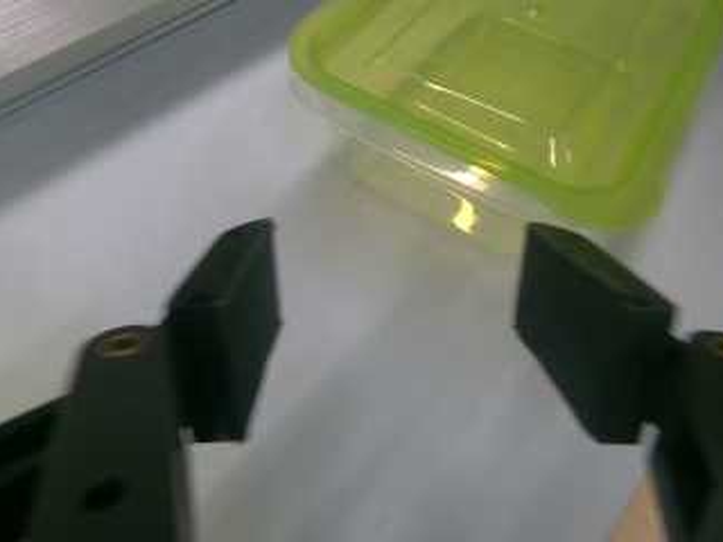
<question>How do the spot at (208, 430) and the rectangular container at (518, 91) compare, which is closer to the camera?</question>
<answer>spot at (208, 430)</answer>
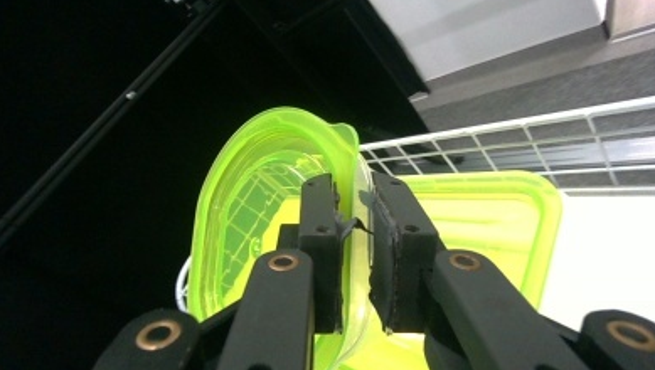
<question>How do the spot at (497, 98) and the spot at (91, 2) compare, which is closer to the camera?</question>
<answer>spot at (91, 2)</answer>
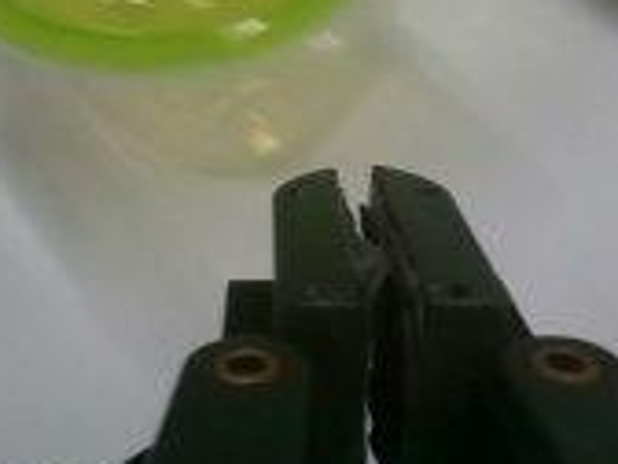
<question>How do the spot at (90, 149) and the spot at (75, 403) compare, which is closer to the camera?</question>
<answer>spot at (75, 403)</answer>
